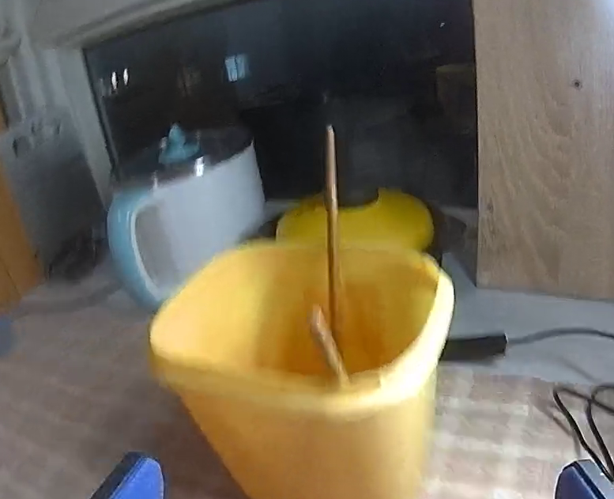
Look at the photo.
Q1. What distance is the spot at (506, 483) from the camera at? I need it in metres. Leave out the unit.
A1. 0.267

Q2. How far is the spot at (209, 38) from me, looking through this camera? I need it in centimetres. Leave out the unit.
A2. 61.1

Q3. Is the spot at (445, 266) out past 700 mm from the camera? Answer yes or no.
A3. No.

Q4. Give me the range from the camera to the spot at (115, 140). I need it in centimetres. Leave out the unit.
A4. 76.7

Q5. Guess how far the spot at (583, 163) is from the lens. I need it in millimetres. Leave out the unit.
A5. 383

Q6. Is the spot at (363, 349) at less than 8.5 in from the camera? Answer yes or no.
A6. No.

